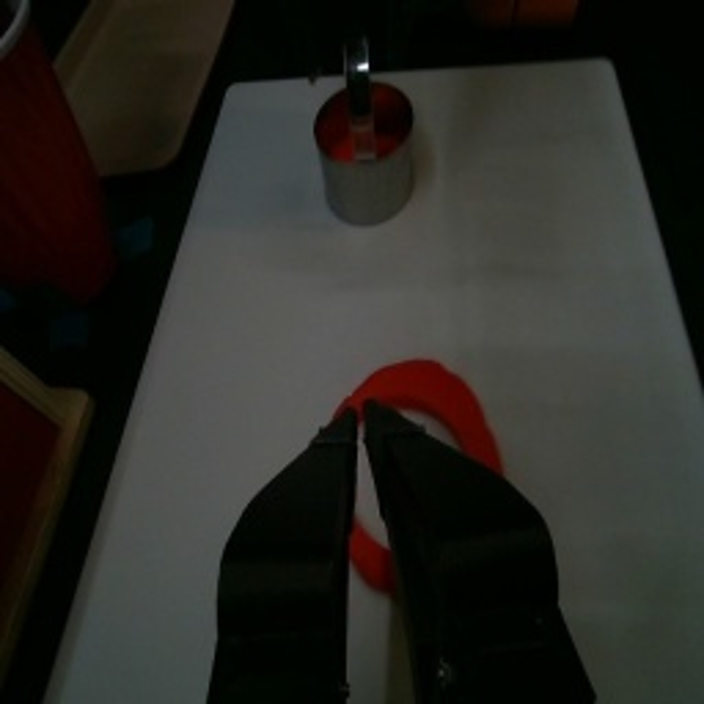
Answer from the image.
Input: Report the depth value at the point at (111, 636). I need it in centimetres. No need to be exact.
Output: 18
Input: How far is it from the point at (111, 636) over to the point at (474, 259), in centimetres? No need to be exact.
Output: 22
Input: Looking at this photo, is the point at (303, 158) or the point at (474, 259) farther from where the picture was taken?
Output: point at (303, 158)
